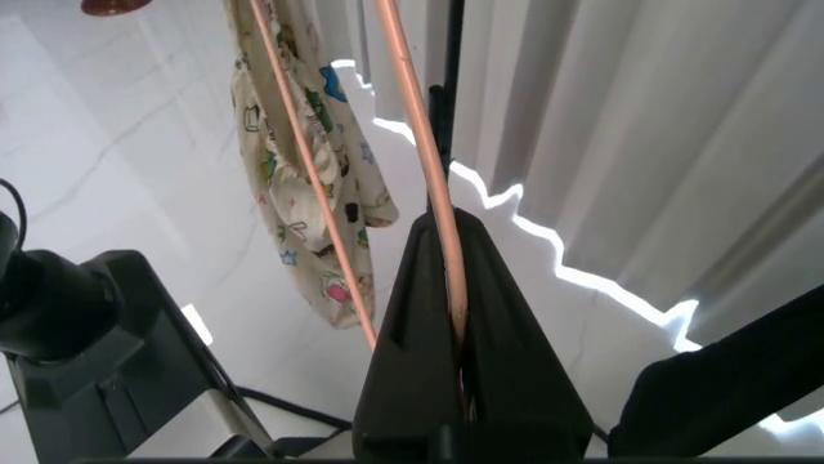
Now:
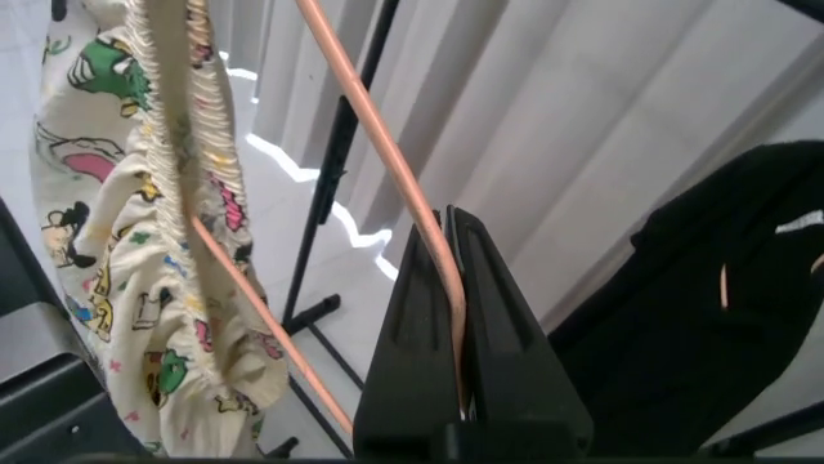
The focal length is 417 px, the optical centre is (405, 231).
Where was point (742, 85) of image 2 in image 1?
out of view
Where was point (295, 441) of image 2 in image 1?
hidden
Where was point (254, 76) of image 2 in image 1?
[351, 62]
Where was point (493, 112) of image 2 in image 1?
[619, 35]
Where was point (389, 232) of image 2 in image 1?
[520, 187]
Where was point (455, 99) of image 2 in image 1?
[568, 31]
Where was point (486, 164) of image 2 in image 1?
[619, 98]
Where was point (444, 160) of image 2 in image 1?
[568, 103]
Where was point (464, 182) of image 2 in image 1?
[595, 124]
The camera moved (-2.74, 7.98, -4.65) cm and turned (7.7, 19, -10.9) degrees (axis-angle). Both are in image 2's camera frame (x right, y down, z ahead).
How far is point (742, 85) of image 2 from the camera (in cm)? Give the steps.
Same point in image 1: out of view, so can't triangulate
Depth by eye ~ 69.7 cm
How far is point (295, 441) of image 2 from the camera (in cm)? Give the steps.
Same point in image 1: hidden, so can't triangulate
Depth by eye ~ 97.5 cm
